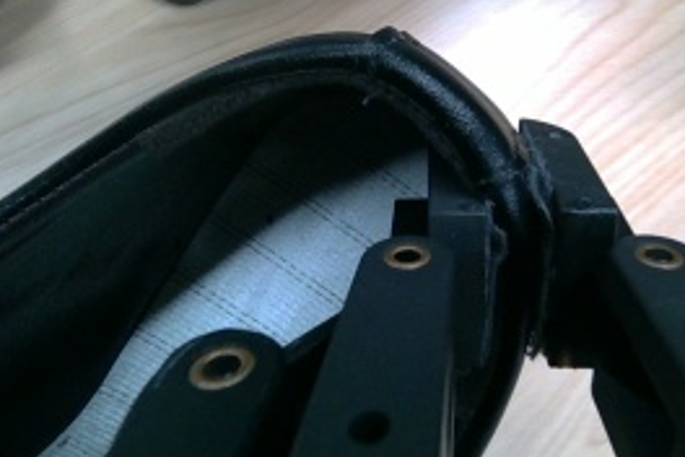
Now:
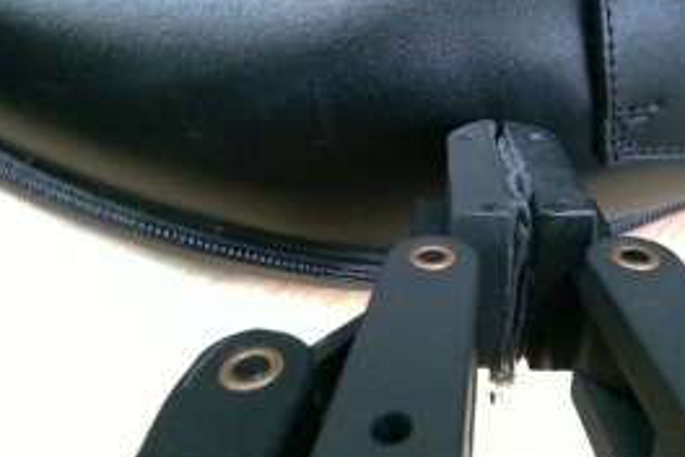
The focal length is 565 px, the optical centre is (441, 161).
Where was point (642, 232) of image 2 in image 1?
hidden
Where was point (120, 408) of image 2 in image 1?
hidden
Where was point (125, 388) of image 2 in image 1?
hidden
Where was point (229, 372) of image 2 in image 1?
on the gripper
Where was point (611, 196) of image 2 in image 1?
hidden
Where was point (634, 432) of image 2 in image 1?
on the gripper
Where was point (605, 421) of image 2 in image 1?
on the gripper
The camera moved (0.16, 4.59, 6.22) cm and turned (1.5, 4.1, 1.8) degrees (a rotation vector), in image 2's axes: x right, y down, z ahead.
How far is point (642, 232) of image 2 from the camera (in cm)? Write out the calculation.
Same point in image 1: hidden, so can't triangulate
Depth: about 17.0 cm
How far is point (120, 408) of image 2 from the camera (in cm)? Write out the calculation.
Same point in image 1: hidden, so can't triangulate
Depth: about 11.7 cm
